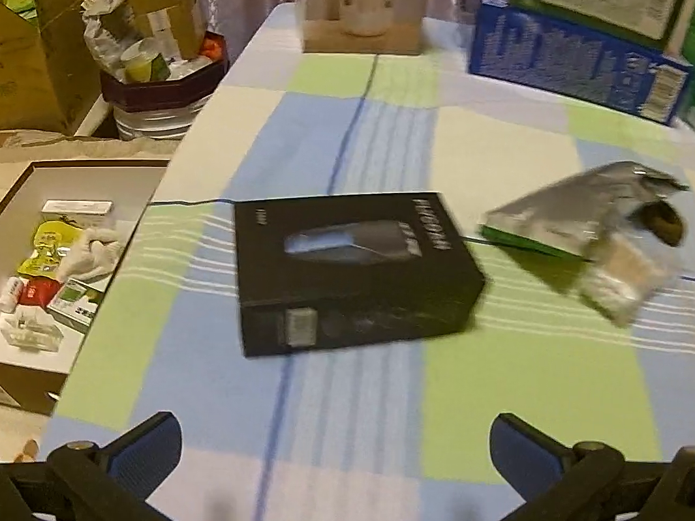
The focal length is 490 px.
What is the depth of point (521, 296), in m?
0.293
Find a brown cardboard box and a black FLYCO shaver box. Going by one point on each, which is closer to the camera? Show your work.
Brown cardboard box: pixel (17, 73), depth: about 75.6 cm
Black FLYCO shaver box: pixel (329, 270), depth: about 23.9 cm
Depths: 23.9 < 75.6
Closer: black FLYCO shaver box
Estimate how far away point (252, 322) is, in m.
0.229
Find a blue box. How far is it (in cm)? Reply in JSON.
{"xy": [521, 47], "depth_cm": 44.5}
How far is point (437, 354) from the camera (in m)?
0.262
